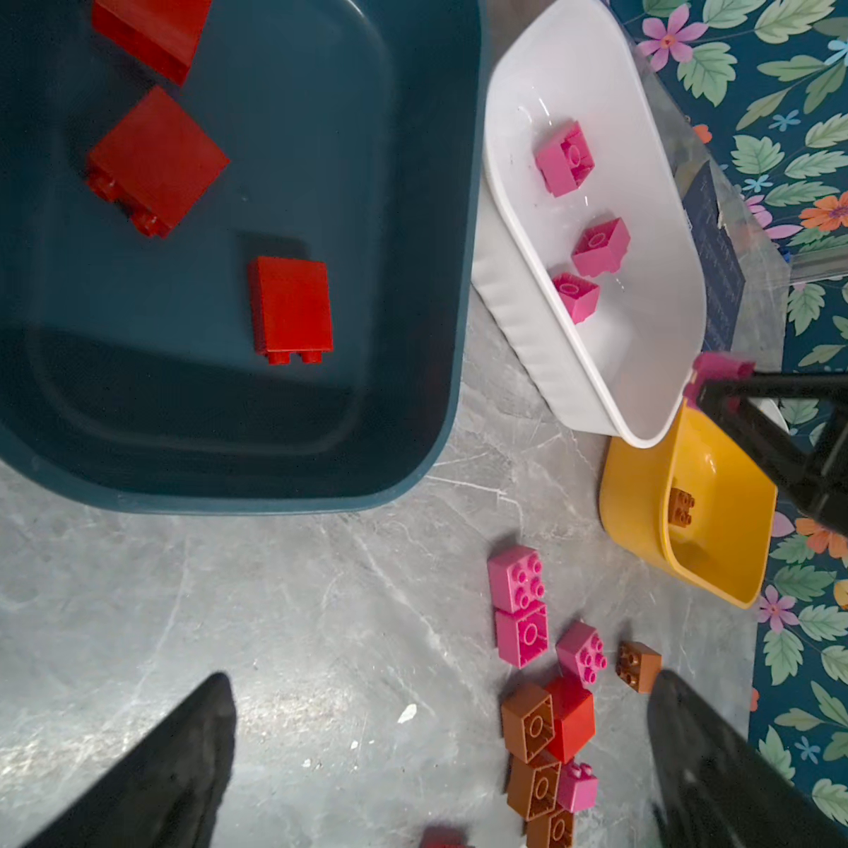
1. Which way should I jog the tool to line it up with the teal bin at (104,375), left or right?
left
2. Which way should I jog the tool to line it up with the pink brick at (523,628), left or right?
right
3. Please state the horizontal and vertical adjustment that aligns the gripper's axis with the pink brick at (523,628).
right: 1.8 inches / down: 6.5 inches
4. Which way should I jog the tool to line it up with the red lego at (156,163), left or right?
left
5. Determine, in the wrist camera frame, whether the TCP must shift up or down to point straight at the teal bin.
up
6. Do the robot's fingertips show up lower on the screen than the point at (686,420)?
yes
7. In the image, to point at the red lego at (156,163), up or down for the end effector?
up
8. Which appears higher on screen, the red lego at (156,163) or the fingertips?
the red lego at (156,163)
